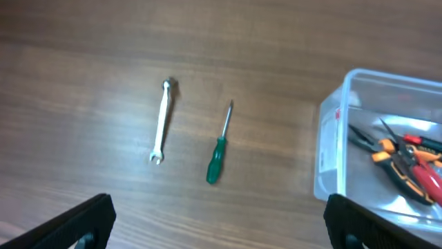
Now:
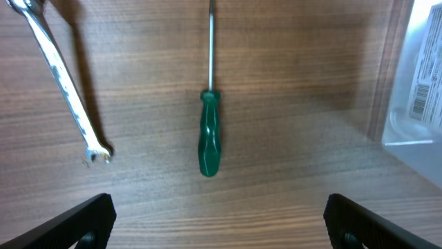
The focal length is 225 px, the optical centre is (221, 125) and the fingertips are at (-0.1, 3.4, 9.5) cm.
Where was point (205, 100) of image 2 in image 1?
[219, 140]
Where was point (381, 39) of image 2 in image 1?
[308, 136]
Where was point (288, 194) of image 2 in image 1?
[255, 219]
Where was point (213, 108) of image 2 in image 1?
[221, 145]
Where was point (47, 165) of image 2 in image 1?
[127, 156]
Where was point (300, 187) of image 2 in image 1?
[263, 215]
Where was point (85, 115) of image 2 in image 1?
[160, 135]
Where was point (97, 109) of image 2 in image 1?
[166, 135]
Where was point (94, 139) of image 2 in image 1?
[159, 146]
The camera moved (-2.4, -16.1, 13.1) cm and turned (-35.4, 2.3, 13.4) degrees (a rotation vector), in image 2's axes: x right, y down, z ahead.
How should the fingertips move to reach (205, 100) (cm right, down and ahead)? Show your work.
In image 1: (219, 140)
Lens distortion: small
With the camera's turn undone = (219, 140) rotated by (35.4, -2.3, -13.4) degrees = (194, -11)
Disparity in y = -11 - 100 = -111 px
Pixels from centre = -11 - 125 = -136 px
Depth = (focal length * move down - pixels from centre * move ahead) / disparity = (225 * (-16.1) - (-136) * 13.1) / (-111) = (-3622.5 - (-1781.6)) / (-111) = -1840.9 / (-111) = 16.6 cm
Right of the camera = (x - centre x) * depth / focal length = (205 - 221) * 16.6 / 225 = -1.2 cm
Down from the camera = (y - centre y) * depth / focal length = (100 - 125) * 16.6 / 225 = -1.8 cm
Offset = (right, down, depth) - fingertips = (-1.2, -1.8, 16.6) - (-0.1, 3.4, 9.5) = (-1.1, -5.2, 7.1) cm
Between the fingers? no
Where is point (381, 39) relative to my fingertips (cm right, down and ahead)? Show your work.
In image 1: (308, 136)
Lens distortion: small
With the camera's turn undone = (308, 136) rotated by (35.4, -2.3, -13.4) degrees = (297, -43)
Disparity in x = 297 - 381 = -84 px
Pixels from centre = 297 - 221 = 76 px
Depth = (focal length * move right - pixels from centre * move ahead) / disparity = (225 * (-2.4) - 76 * 13.1) / (-84) = (-540 - 995.6) / (-84) = -1535.6 / (-84) = 18.3 cm
Right of the camera ≈ 13.2 cm
Down from the camera ≈ -7.1 cm
Offset = (right, down, depth) - fingertips = (13.2, -7.1, 18.3) - (-0.1, 3.4, 9.5) = (13.3, -10.5, 8.8) cm
Between the fingers? no
